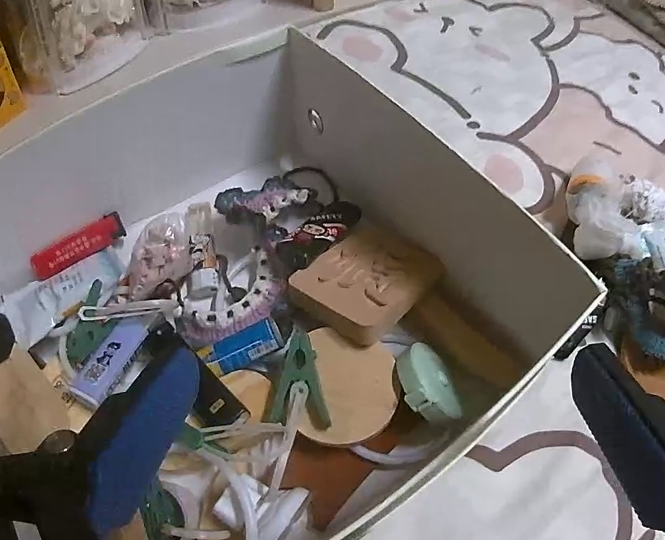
Please give distance of the plastic bag at (606, 207) from the round wooden disc at (354, 386).
a) 9.0 inches
b) 4.2 inches
c) 2.9 inches
d) 6.2 inches

a) 9.0 inches

Tell me the distance from the viewpoint to the plastic bag at (606, 207).
a) 5.7 inches
b) 11.2 inches

b) 11.2 inches

Judging from the image, how far is point (216, 280) from the bear-print bedsheet at (526, 501)?
a) 31.5 inches
b) 5.1 inches
c) 9.4 inches
d) 17.2 inches

c) 9.4 inches

What is the true 3D distance from point (340, 343) to the mint round case at (430, 383)?
a) 2.1 inches
b) 3.2 inches

a) 2.1 inches

How far from the camera would you say the round wooden disc at (354, 386) is?
a) 9.0 inches
b) 13.7 inches

a) 9.0 inches

I want to know how far point (49, 346) is from point (487, 122).
a) 57.9 inches
b) 17.1 inches
c) 106.6 inches
d) 31.4 inches

b) 17.1 inches

Range to the mint round case at (430, 383)?
a) 21.8 inches
b) 13.8 inches
c) 8.7 inches
d) 34.6 inches

c) 8.7 inches

